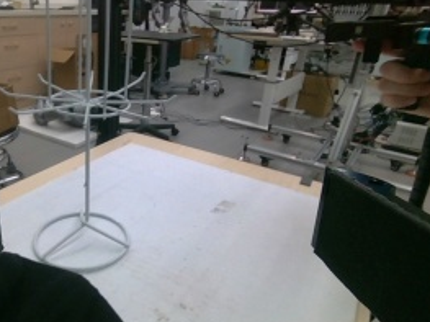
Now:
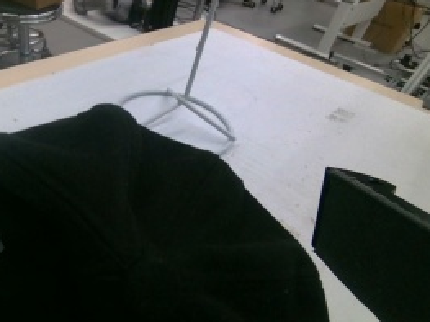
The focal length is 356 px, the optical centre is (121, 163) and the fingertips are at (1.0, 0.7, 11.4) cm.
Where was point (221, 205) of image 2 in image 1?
[69, 313]
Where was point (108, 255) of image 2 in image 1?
out of view
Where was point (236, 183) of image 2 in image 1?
[86, 297]
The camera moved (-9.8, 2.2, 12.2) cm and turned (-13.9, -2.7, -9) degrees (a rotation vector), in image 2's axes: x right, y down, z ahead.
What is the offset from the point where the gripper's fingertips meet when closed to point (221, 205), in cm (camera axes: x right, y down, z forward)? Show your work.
Match in image 1: (69, 313)
Lens distortion: small
Corrected for the turn = (69, 313) rotated by (13.9, 2.7, 9) degrees = (74, 211)
Parallax in x = 74 − 221 = -147 px
Pixels from centre = 74 − 121 = -47 px
Depth = (focal length × move right − pixels from centre × move ahead) / parallax = (356 × (-9.8) − (-47) × 12.2) / (-147) = (-3488.8 − (-573.4)) / (-147) = -2915.4 / (-147) = 19.8 cm
Right of the camera = (x − centre x) × depth / focal length = (221 − 121) × 19.8 / 356 = 5.6 cm
Down from the camera = (y − centre y) × depth / focal length = (205 − 163) × 19.8 / 356 = 2.3 cm
Offset = (right, down, depth) − fingertips = (5.6, 2.3, 19.8) − (1.0, 0.7, 11.4) = (4.6, 1.6, 8.4) cm
Between the fingers? no
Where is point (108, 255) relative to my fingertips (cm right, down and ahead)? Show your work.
Match in image 1: out of view, so can't triangulate
Depth ≈ 12.6 cm
Right of the camera = (x − centre x) × depth / focal length = (108 − 121) × 12.6 / 356 = -0.5 cm
Down from the camera = (y − centre y) × depth / focal length = (255 − 163) × 12.6 / 356 = 3.3 cm
Offset = (right, down, depth) − fingertips = (-0.5, 3.3, 12.6) − (1.0, 0.7, 11.4) = (-1.5, 2.6, 1.2) cm
Between the fingers? no
